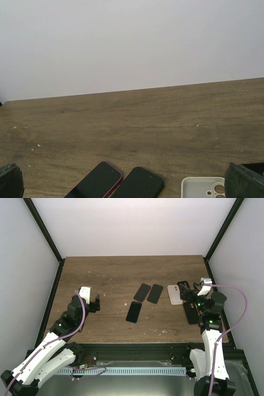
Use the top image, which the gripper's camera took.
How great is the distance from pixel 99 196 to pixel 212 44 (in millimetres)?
428

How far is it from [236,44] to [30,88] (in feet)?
2.339

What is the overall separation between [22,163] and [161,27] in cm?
49.9

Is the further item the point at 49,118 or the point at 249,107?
the point at 49,118

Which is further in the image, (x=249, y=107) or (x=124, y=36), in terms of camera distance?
(x=124, y=36)

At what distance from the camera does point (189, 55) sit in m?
0.569

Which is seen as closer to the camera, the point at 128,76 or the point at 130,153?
the point at 130,153

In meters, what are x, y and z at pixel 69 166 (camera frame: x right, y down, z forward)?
(-0.146, 0.157, 0.493)

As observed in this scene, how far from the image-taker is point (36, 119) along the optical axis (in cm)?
71.0

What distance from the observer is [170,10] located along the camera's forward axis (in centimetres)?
50.8

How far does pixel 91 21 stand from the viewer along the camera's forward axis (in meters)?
0.576

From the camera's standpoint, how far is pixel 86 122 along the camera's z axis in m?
0.613

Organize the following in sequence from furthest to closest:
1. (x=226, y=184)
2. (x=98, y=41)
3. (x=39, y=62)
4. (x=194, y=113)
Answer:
(x=39, y=62), (x=98, y=41), (x=194, y=113), (x=226, y=184)

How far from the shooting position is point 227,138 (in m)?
0.433

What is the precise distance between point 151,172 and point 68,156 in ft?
0.735

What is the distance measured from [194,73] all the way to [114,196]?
0.380 m

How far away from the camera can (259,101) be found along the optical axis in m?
0.487

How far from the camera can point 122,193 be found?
1.278 feet

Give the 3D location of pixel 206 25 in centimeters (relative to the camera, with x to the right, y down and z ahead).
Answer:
(17.4, -17.1, 51.1)

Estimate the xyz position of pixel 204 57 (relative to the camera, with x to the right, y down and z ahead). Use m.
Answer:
(0.184, -0.107, 0.560)

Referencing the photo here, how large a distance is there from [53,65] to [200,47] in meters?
0.464

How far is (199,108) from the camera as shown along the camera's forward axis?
52.8 cm

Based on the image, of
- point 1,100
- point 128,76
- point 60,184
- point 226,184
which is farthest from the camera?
point 1,100
